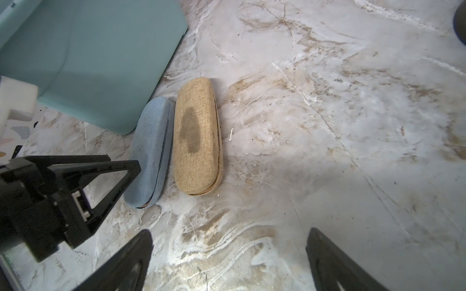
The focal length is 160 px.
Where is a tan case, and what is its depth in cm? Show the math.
Position in the image: (198, 156)
Endpoints: (194, 79), (199, 194)
Size in the image = √((199 - 194)² + (194 - 79)²) = 115 px
Real size ≈ 15.2 cm
Distance from the camera = focal length × real size / size in the image = 160 × 15.2 / 115 = 21.1 cm
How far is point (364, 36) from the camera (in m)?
0.203
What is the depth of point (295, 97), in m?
0.208
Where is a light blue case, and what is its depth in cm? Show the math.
Position in the image: (151, 147)
Endpoints: (140, 207), (159, 96)
Size in the image = √((159 - 140)² + (207 - 96)²) = 113 px
Real size ≈ 15.5 cm
Distance from the camera = focal length × real size / size in the image = 160 × 15.5 / 113 = 21.9 cm
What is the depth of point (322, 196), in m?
0.161
